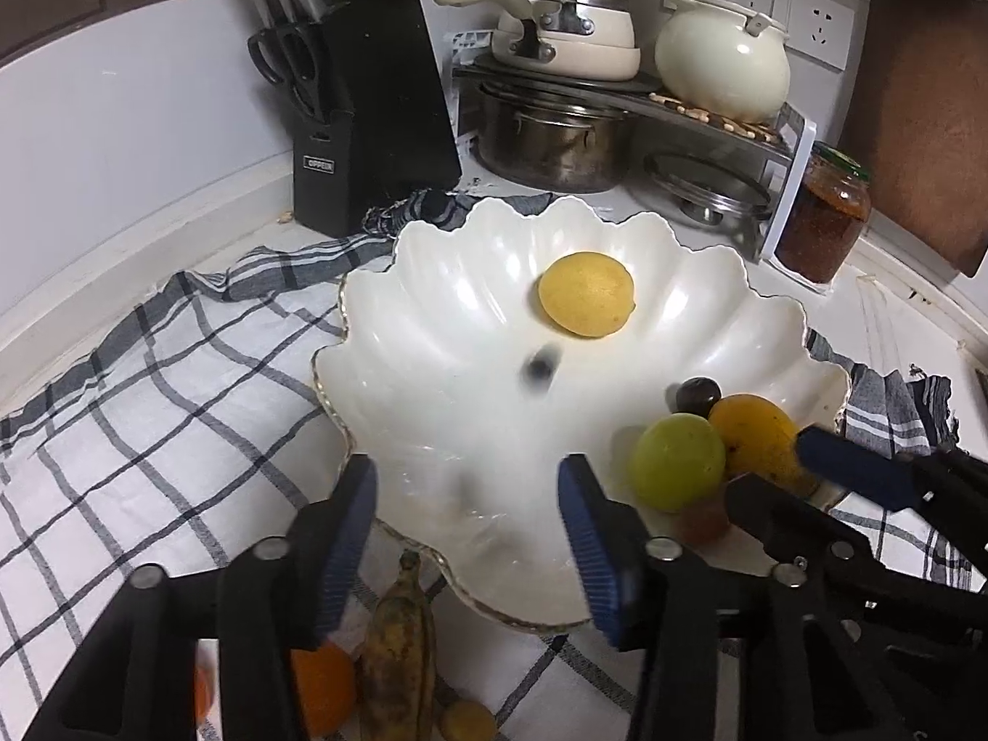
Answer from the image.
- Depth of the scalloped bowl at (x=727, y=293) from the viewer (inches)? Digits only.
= 10.7
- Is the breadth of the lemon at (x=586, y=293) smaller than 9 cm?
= Yes
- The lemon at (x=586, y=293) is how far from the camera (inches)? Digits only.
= 10.2
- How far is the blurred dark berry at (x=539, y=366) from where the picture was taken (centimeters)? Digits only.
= 27.5
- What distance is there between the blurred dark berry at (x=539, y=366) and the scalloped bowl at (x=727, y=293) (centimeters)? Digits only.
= 14.5
